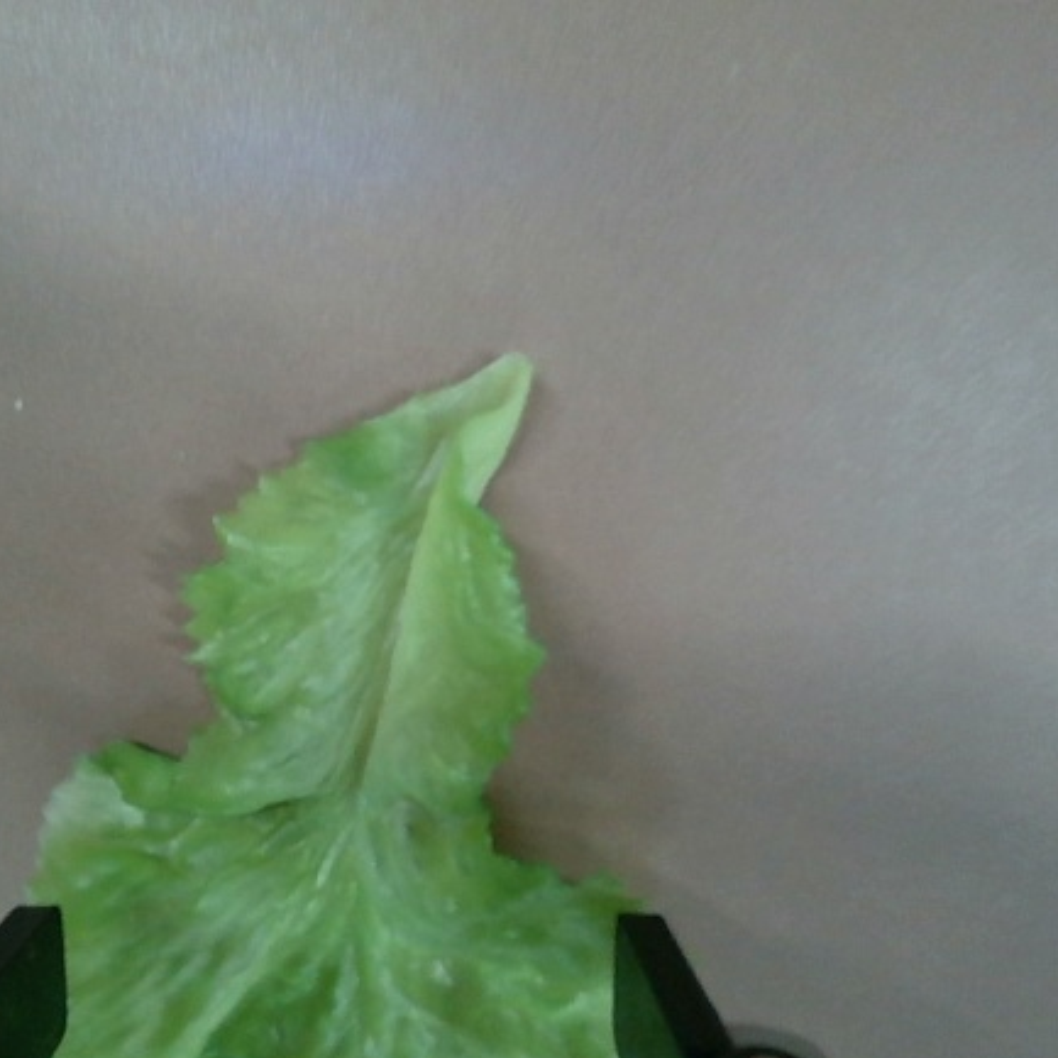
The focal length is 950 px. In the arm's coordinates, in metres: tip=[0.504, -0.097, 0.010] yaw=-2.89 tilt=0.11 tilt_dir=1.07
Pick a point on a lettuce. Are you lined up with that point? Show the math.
Lettuce: pixel (318, 978)
Spot straight below the gripper: (349, 921)
Gap right in the picture ≈ -0.005 m
Gap up in the picture ≈ -0.012 m
Picture right, in the arm's axes = (cos(yaw), sin(yaw)) = (cos(-2.89), sin(-2.89)) = (-0.969, -0.249)
Picture up, in the arm's axes = (-sin(yaw), cos(yaw)) = (0.249, -0.969)
Move = gap right × picture right + gap up × picture up = -0.005 × (-0.969, -0.249) + (-0.012) × (0.249, -0.969) = (0.002, 0.013) m
Target = tip + move = (0.504, -0.097) + (0.002, 0.013) = (0.506, -0.084) m
Length of the move = √(0.002² + 0.013²) = 0.013 m
Lined up (within 0.02 m)? 0.013 < 0.02, so yes
